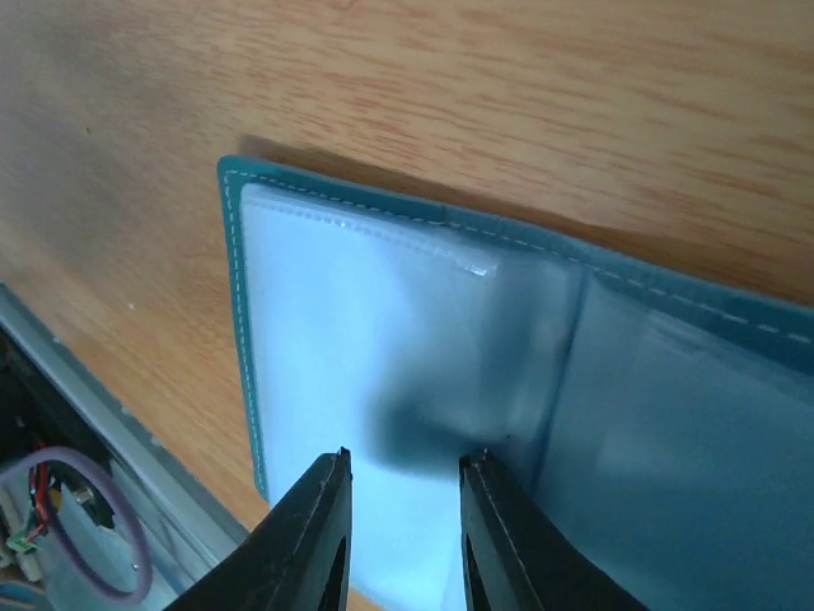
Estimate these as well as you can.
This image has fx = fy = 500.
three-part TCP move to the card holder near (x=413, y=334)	Right by 0.1 centimeters; up by 2.8 centimeters; forward by 0.6 centimeters
